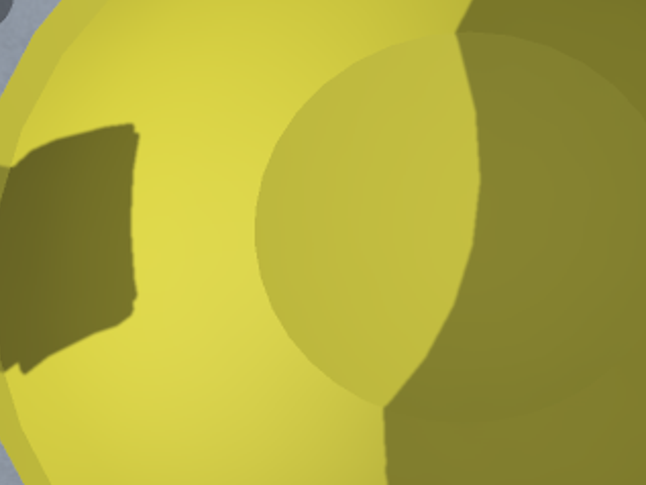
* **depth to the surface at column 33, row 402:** 116 mm.
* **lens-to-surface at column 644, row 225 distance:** 130 mm.
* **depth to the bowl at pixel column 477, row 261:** 134 mm.
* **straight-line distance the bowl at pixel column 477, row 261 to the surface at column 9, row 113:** 62 mm.
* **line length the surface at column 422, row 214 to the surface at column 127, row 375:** 43 mm.
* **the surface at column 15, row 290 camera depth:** 112 mm.
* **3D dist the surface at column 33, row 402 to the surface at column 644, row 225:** 78 mm.
